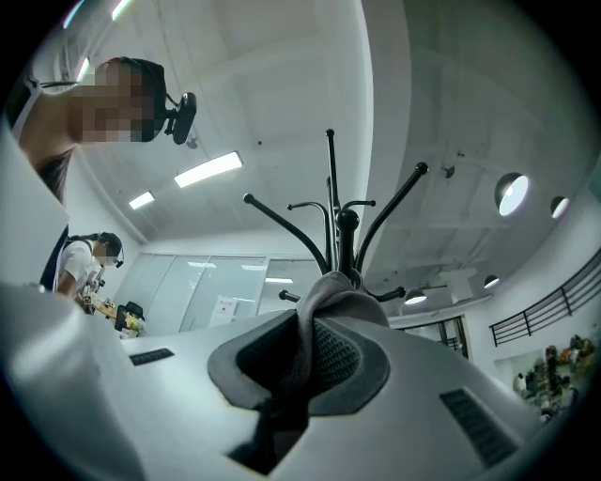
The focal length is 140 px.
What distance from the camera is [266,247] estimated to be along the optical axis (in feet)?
7.073

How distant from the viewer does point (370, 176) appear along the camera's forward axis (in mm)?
796

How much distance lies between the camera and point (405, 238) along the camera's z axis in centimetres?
254.6

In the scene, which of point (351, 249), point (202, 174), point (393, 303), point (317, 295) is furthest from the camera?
point (393, 303)

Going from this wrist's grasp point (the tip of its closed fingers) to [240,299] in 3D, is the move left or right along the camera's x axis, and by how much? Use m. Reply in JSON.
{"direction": "left", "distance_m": 0.760}

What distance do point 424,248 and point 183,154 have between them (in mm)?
5517

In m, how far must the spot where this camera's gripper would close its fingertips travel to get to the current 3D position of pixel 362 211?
1.100

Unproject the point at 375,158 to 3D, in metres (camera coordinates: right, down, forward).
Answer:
(0.430, -0.477, 0.709)

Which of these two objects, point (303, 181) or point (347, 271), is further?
point (303, 181)

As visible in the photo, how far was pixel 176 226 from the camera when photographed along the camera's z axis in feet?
10.647

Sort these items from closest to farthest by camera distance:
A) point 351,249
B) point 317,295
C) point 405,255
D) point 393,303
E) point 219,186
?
point 317,295 < point 351,249 < point 219,186 < point 405,255 < point 393,303

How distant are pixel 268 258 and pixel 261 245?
12.12 inches

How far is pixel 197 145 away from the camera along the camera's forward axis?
193.1 cm

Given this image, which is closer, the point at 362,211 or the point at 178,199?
the point at 362,211

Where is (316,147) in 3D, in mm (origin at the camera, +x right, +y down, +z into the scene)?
(232, -1391, 1900)

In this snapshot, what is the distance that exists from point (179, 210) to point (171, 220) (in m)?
0.651

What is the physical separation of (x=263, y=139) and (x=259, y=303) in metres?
2.332

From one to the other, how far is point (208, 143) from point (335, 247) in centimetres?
286.7

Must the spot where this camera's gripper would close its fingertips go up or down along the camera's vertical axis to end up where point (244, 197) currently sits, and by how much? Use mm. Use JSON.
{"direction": "up", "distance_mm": 140}

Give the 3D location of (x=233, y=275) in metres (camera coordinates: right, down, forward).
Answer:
(-0.980, 0.515, 1.904)

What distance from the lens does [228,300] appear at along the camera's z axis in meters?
1.647

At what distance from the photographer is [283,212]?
8.574ft

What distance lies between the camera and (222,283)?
1.835 metres

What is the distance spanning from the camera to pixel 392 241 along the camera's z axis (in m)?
2.676

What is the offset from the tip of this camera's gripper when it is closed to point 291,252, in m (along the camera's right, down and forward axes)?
(-0.132, 0.121, 1.896)

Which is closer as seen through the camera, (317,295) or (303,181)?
(317,295)

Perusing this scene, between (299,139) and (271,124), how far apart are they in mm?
460
